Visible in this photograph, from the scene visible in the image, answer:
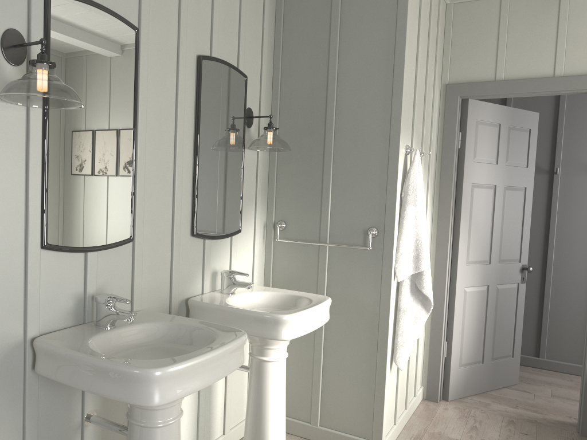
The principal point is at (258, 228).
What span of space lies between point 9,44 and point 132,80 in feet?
1.66

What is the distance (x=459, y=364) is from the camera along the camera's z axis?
11.8 feet

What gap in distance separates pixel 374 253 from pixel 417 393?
4.21 ft

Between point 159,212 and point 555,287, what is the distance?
145 inches

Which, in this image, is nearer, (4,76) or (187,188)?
(4,76)

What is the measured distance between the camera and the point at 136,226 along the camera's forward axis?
2036mm

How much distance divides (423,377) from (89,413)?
250 cm

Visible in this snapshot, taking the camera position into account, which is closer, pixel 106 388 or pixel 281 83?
pixel 106 388

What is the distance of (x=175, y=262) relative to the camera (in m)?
2.27

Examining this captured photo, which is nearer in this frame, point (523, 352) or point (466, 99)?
point (466, 99)

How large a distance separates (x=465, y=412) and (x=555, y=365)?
4.80ft

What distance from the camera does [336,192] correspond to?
2.79m

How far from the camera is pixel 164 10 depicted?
2.11 m

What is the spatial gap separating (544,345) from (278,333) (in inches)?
130

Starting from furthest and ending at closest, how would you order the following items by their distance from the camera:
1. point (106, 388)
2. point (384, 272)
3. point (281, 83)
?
point (281, 83)
point (384, 272)
point (106, 388)

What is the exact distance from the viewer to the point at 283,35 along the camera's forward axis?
292cm

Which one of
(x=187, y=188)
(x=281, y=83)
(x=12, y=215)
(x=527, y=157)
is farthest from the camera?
(x=527, y=157)

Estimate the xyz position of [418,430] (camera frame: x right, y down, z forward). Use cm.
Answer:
(98, 124, 309)

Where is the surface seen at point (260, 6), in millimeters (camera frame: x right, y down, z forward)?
(15, -1215, 2772)

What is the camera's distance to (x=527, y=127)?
3766 mm

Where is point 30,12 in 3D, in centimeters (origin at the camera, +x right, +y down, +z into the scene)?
(-70, -67, 157)

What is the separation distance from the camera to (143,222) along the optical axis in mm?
2069

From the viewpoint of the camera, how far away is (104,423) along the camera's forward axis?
1.84m
